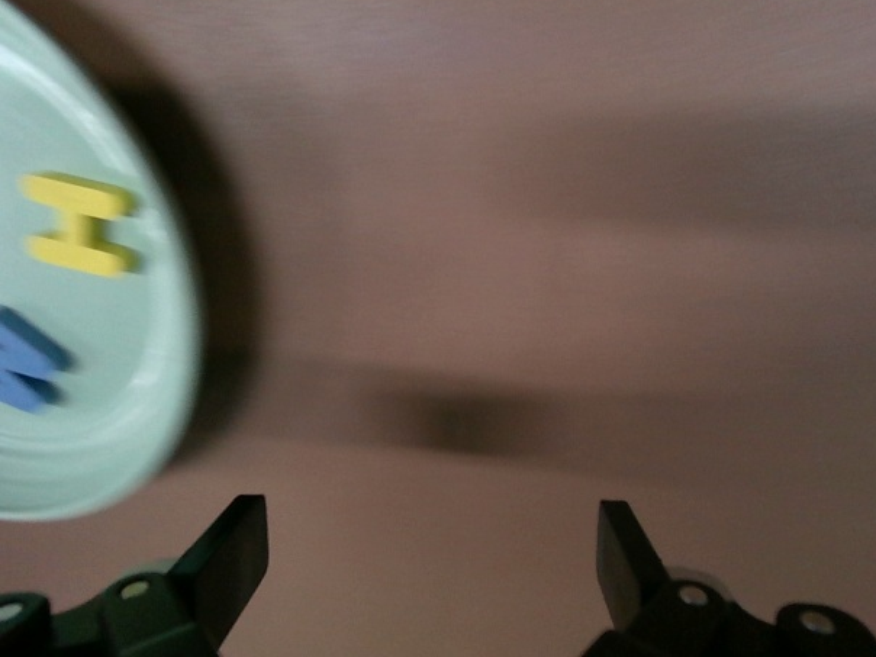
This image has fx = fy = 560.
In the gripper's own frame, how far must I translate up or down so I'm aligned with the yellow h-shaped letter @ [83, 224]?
0.090 metres up
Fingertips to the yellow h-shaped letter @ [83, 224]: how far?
0.148 metres
